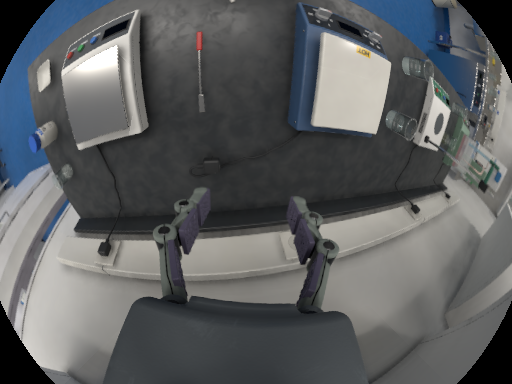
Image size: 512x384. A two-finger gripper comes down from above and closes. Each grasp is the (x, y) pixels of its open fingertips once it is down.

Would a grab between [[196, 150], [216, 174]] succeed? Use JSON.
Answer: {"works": true}

